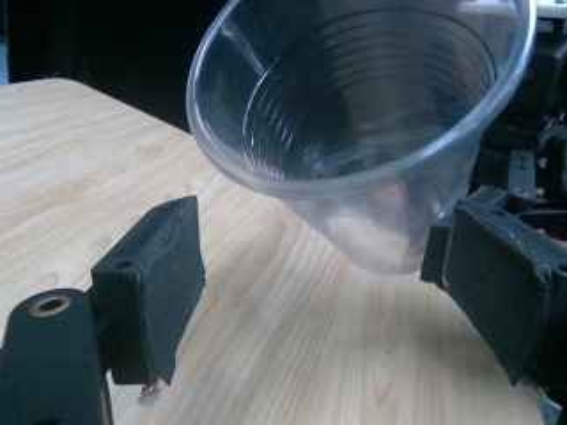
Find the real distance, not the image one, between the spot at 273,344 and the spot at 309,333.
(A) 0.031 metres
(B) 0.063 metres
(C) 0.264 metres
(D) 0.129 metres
A
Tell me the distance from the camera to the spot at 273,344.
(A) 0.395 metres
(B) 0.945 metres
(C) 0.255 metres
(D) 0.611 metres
C
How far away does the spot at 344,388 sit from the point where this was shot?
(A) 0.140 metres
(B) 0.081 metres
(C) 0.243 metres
C
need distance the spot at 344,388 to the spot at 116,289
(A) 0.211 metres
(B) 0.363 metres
A
